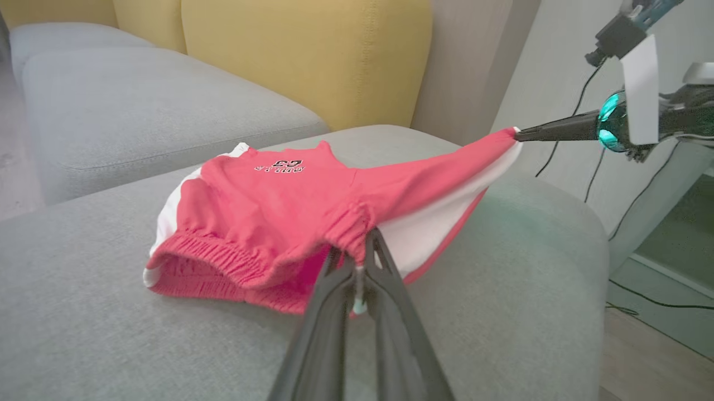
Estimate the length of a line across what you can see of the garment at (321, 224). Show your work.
Actual size ≈ 22.1 cm
Endpoints: (157, 234), (467, 217)
Size in the image = √((467 - 157)² + (234 - 217)²) = 310 px
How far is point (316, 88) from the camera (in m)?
0.751
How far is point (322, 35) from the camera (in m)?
0.683
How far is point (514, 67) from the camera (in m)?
0.880
